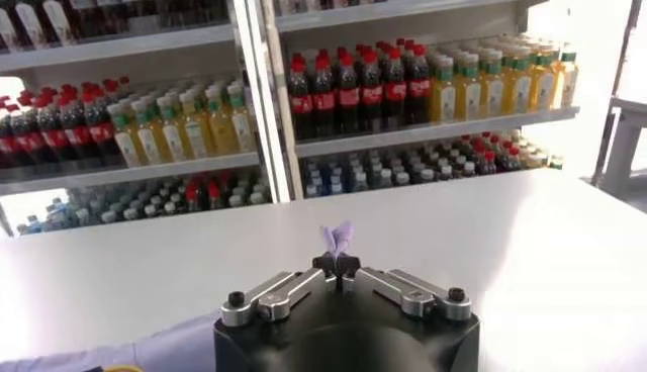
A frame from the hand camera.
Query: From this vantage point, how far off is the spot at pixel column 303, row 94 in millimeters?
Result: I'd say 977 millimeters.
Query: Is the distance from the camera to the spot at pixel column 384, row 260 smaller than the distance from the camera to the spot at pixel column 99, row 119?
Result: Yes.
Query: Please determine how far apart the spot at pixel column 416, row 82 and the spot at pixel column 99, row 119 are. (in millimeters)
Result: It's about 948 millimeters.
